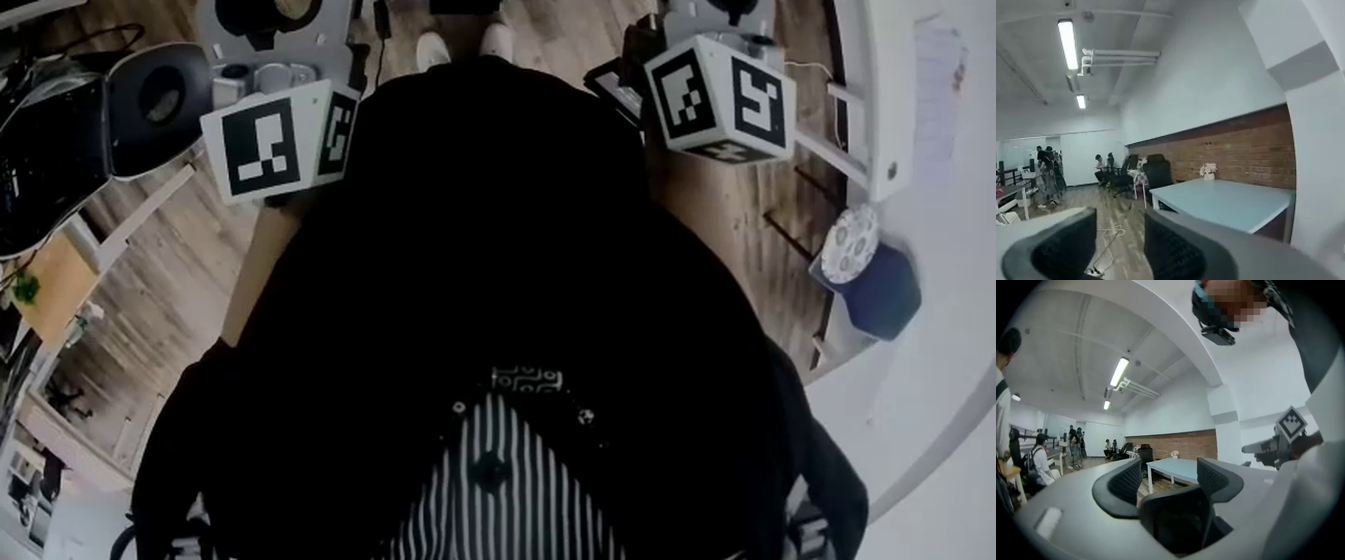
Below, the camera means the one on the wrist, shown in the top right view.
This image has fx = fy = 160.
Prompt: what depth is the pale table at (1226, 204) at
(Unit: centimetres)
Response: The camera is 122.2 cm from the pale table at (1226, 204).

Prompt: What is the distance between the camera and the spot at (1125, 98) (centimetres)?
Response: That's 489.5 cm.

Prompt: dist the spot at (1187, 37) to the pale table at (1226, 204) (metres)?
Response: Roughly 1.936 m.

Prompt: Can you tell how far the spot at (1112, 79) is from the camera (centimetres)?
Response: Approximately 393.3 cm.

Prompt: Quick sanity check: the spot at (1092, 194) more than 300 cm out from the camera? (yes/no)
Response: yes

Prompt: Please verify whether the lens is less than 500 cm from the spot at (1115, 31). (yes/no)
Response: yes

